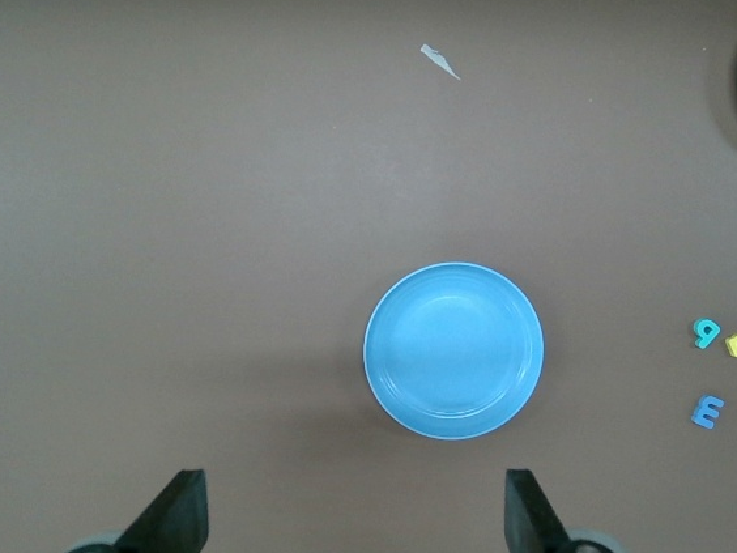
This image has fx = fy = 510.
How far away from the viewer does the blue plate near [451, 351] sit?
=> Roughly 0.566 m.
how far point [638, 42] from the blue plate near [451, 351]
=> Roughly 0.398 m.
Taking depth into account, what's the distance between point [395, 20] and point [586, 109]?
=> Roughly 0.231 m.
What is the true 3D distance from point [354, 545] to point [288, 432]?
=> Roughly 0.158 m.
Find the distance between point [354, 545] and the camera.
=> Roughly 0.586 m.
